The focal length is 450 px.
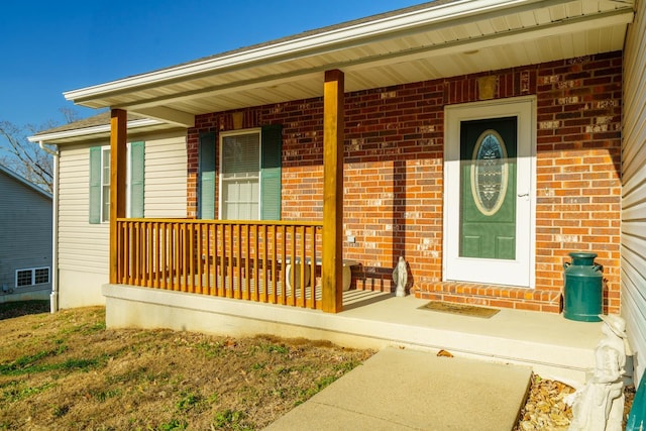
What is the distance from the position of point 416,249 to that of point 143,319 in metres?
3.43

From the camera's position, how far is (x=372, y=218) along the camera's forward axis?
5.48 metres

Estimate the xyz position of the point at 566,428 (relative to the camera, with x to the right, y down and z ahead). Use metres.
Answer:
(1.43, 1.25, 2.66)

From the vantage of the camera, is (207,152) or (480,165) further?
(207,152)

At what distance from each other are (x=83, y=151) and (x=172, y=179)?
270cm

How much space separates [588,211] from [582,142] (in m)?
0.64

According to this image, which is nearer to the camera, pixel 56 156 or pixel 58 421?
pixel 58 421

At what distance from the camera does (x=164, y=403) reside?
3379 millimetres

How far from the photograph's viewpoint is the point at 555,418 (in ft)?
9.04

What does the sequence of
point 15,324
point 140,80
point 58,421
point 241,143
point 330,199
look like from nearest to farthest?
point 58,421, point 330,199, point 140,80, point 241,143, point 15,324

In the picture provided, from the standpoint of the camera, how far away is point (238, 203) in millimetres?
6699

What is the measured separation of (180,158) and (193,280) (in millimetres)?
2845

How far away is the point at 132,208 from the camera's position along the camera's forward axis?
8172mm

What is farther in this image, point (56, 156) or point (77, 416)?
point (56, 156)

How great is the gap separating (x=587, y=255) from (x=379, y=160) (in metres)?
2.44

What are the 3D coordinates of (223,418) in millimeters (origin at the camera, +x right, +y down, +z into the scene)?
(-658, 1344, 3008)

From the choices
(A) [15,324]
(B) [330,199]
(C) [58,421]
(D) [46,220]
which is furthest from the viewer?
(D) [46,220]

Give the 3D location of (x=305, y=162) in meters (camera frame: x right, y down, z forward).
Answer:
(-0.24, -0.71, 6.04)

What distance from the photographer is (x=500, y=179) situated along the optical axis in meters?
4.67

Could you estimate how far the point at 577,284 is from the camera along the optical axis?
3.88m

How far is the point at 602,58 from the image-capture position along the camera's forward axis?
13.6 feet

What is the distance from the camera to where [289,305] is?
464 centimetres

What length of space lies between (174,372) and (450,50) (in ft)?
12.1
